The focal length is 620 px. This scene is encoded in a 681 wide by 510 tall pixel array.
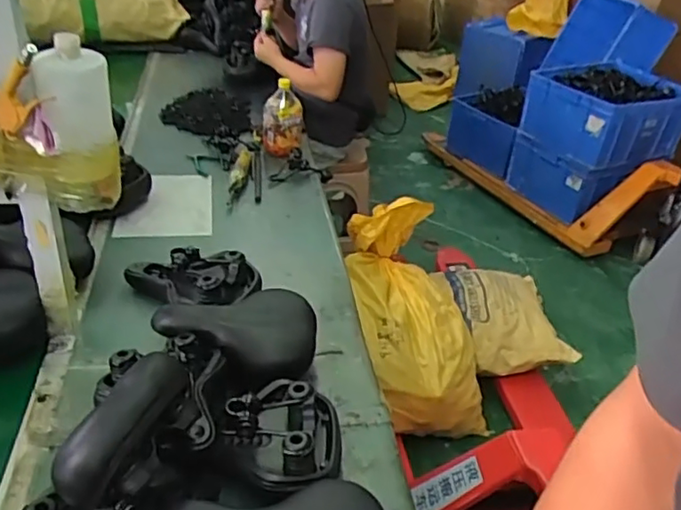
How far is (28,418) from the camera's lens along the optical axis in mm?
891

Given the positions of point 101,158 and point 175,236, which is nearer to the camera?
point 101,158

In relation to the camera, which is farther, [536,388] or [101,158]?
[536,388]

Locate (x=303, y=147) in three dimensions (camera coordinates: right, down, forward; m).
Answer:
(-0.106, -0.309, 1.773)

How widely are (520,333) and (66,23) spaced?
6.678 ft

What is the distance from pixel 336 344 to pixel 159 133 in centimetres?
95.0

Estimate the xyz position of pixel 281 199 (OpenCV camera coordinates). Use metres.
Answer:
(-0.148, -0.139, 1.550)

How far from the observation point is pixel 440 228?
286.6 centimetres

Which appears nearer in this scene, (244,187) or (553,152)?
(244,187)

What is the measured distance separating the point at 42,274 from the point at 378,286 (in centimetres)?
102.0

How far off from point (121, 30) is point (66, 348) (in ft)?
5.749

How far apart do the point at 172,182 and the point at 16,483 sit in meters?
0.867

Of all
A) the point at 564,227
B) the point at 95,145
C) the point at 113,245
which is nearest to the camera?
the point at 95,145

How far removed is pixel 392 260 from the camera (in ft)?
6.452

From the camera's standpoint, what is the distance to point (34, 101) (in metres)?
0.802

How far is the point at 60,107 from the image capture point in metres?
0.812

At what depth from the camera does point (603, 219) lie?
2728mm

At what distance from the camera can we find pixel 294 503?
2.324ft

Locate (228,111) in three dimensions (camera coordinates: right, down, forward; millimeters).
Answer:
(-355, -453, 1955)

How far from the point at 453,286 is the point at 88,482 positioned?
5.044 ft

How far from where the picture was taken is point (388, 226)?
6.340 ft

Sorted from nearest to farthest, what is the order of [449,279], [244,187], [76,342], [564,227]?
[76,342], [244,187], [449,279], [564,227]

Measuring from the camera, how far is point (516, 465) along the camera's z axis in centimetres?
131.7
